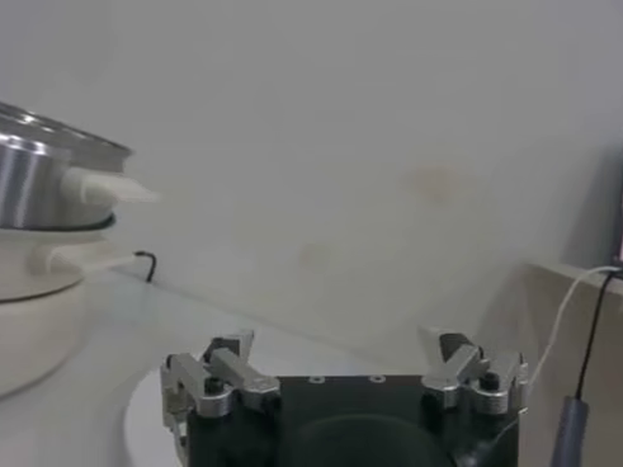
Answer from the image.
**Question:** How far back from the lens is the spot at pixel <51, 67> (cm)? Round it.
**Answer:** Estimated at 72 centimetres.

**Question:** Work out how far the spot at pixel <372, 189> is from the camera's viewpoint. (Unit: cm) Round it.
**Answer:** Somewhere near 73 centimetres.

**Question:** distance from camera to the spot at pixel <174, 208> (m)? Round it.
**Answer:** The depth is 0.73 metres.

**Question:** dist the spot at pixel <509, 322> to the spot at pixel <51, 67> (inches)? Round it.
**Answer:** It comes to 36 inches.

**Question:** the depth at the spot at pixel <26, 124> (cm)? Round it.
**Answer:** Roughly 28 centimetres.

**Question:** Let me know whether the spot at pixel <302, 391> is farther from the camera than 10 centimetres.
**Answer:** Yep.

